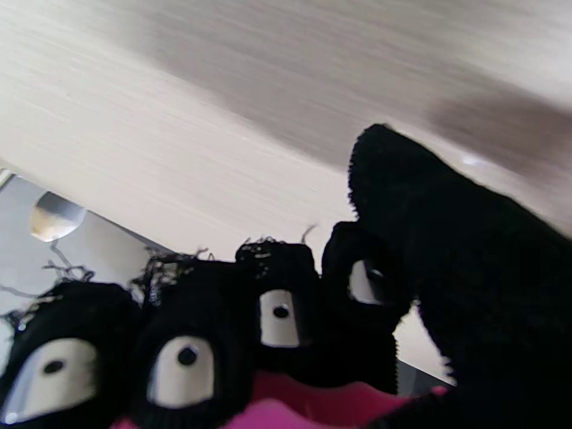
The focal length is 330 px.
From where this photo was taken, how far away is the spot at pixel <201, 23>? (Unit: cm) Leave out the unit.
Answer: 9.9
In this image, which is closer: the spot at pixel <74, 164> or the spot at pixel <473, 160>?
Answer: spot at pixel <473, 160>
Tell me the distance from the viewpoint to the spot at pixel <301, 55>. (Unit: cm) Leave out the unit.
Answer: 9.6
